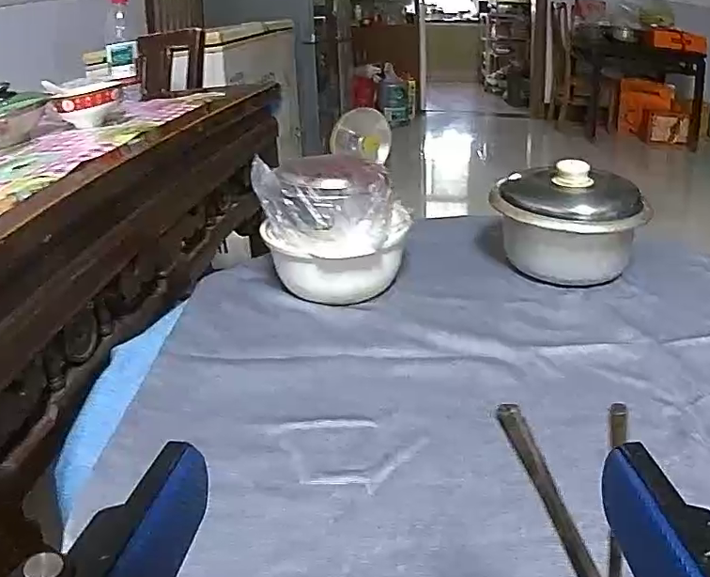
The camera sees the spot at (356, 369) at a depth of 22.8 inches.
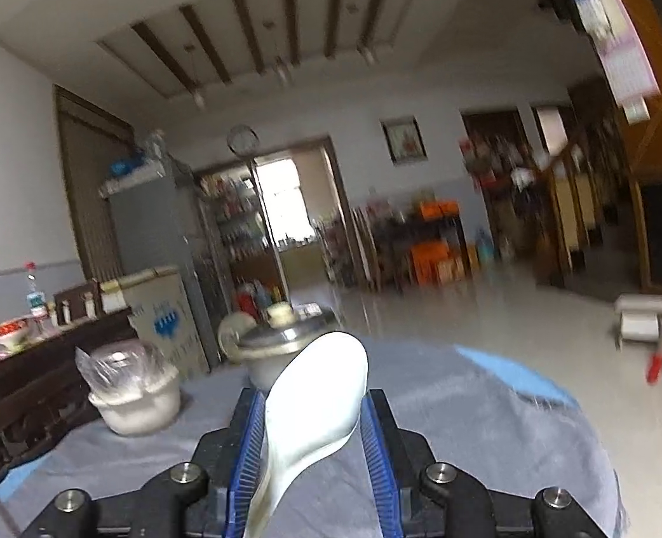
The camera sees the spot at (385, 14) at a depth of 128.1 inches.
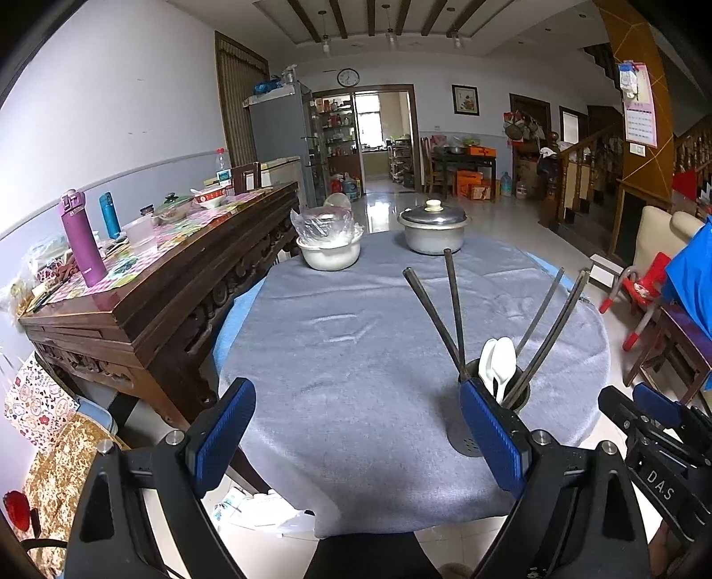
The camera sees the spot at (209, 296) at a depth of 21.4 inches.
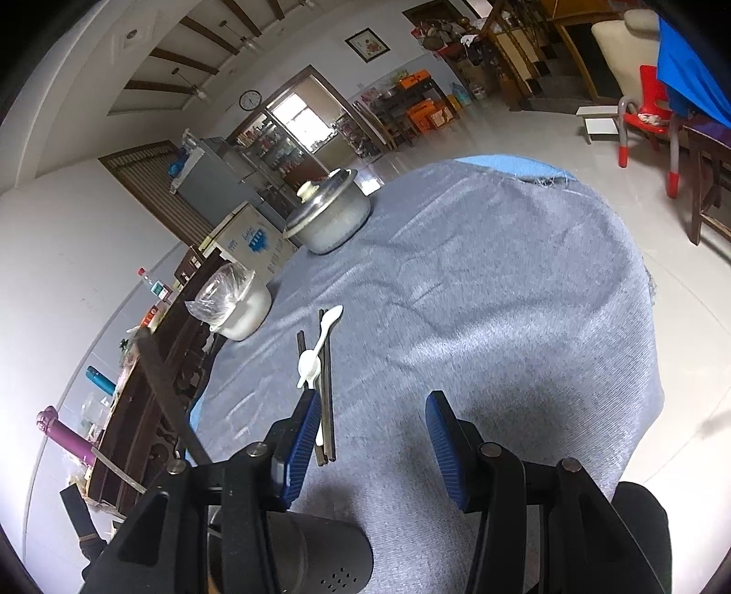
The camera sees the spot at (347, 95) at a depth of 133.1 inches.
